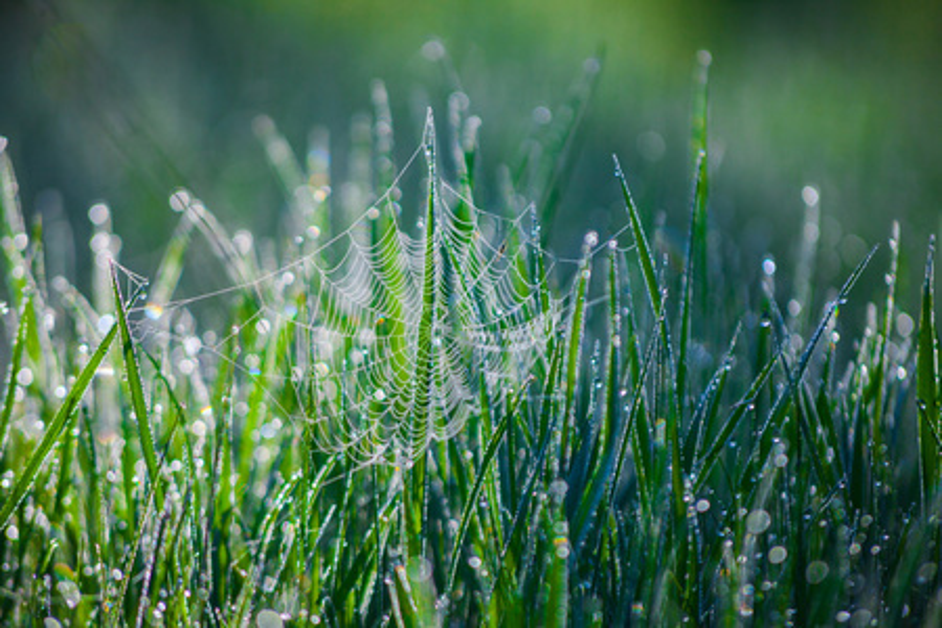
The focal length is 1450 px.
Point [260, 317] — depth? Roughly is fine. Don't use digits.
three hundred thirty-eight millimetres

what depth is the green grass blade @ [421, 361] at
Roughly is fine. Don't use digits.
two hundred seventy-nine millimetres

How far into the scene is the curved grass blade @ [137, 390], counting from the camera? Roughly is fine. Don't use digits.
two hundred fifty-six millimetres

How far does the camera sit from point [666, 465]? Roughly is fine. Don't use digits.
two hundred fifty-eight millimetres

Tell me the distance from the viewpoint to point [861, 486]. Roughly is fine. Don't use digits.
two hundred seventy-five millimetres

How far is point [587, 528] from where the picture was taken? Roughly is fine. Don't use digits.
two hundred fifty-seven millimetres

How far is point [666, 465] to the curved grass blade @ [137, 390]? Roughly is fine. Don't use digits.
ninety-five millimetres

